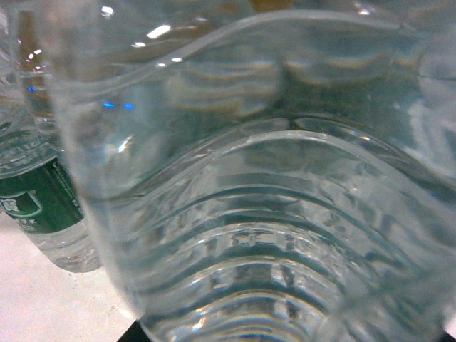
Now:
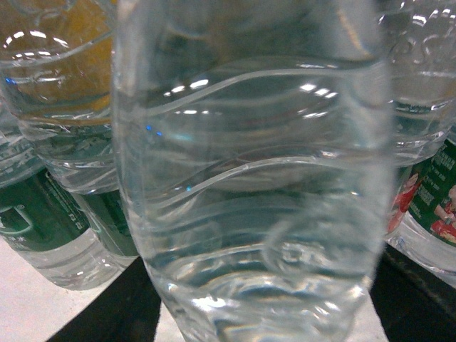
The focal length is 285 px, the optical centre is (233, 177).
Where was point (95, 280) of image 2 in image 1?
[94, 263]
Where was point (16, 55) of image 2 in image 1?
[36, 68]
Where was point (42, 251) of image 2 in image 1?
[49, 233]
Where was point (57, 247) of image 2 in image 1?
[62, 229]
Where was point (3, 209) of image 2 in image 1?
[18, 193]
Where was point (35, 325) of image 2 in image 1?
[42, 303]
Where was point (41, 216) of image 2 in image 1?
[49, 201]
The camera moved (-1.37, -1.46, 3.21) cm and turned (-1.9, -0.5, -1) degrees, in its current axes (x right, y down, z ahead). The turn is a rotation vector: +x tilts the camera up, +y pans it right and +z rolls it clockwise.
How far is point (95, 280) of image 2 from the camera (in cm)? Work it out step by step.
In image 1: (94, 263)
Lens distortion: small
Without the rotation = (94, 263) rotated by (1.9, 0.5, 1) degrees = (97, 250)
Shift in y = 250 - 280 = -30 px
Pixels from centre = 250 - 177 = 73 px
Depth = (focal length * move down - pixels from centre * move ahead) / shift = (285 * (-1.46) - 73 * 3.21) / (-30) = (-416.1 - 234.33) / (-30) = -650.43 / (-30) = 21.7 cm
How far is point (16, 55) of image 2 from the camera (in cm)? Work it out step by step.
In image 1: (36, 68)
Lens distortion: small
Without the rotation = (36, 68) rotated by (1.9, 0.5, 1) degrees = (39, 54)
Shift in x = 39 - 16 = 23 px
Pixels from centre = 39 - 233 = -194 px
Depth = (focal length * move right - pixels from centre * move ahead) / shift = (285 * (-1.37) - (-194) * 3.21) / 23 = (-390.45 - (-622.74)) / 23 = 232.29 / 23 = 10.1 cm
